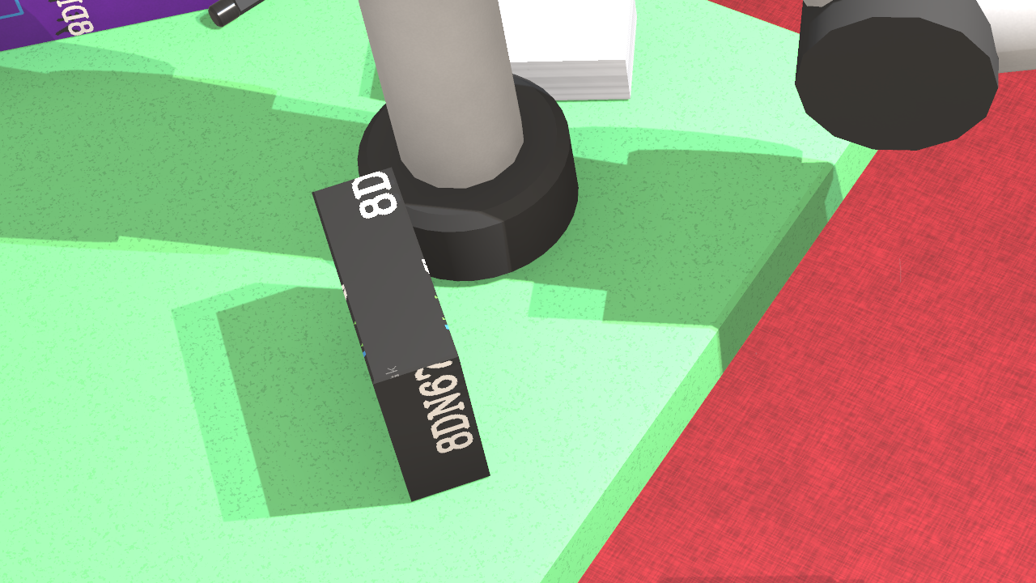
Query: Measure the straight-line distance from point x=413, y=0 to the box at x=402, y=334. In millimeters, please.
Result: approx 100 mm
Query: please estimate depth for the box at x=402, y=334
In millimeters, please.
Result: The depth is 615 mm.
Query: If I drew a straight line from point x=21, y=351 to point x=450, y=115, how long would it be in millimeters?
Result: Best guess: 179 mm.
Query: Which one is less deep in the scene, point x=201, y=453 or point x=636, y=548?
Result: Point x=201, y=453 is nearer.
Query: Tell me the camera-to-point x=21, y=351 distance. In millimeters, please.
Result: Roughly 718 mm from the viewpoint.
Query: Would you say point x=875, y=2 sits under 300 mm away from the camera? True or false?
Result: False
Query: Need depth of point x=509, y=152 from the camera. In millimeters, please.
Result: 689 mm or so.
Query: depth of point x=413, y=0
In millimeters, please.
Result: 621 mm, roughly.
